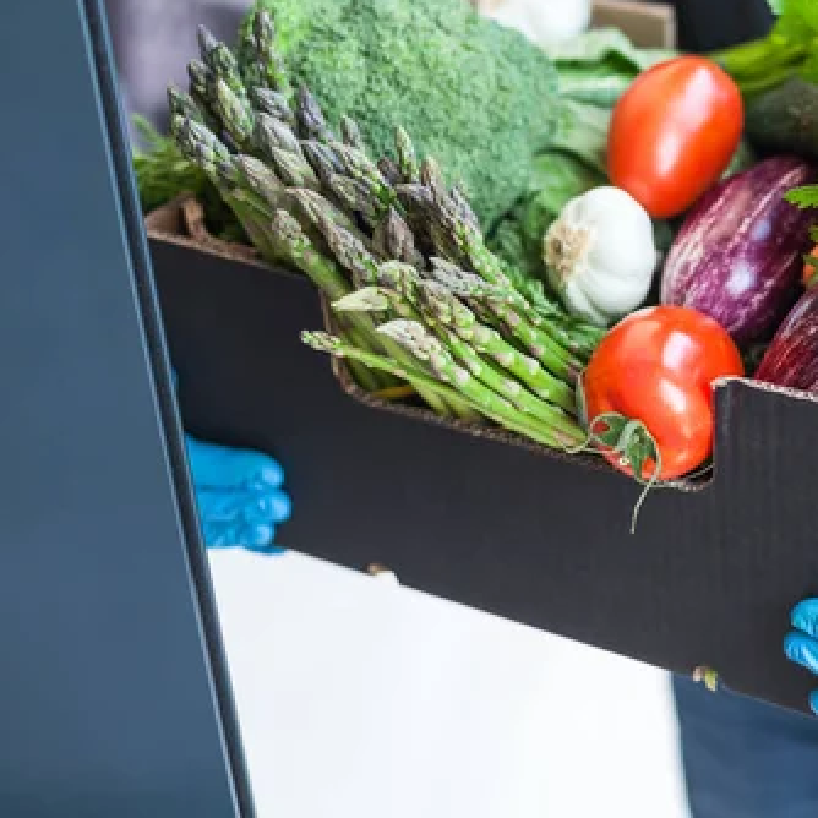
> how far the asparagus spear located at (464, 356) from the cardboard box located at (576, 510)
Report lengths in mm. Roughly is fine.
Roughly 92 millimetres
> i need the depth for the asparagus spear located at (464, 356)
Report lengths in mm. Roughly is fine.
Roughly 1118 millimetres
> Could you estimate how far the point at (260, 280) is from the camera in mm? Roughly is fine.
Roughly 1224 millimetres
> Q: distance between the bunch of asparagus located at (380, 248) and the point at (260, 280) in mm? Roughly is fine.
Roughly 106 millimetres
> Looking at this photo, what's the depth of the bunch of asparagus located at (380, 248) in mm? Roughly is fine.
Roughly 1145 millimetres
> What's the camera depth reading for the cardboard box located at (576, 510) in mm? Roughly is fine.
Roughly 1153 millimetres
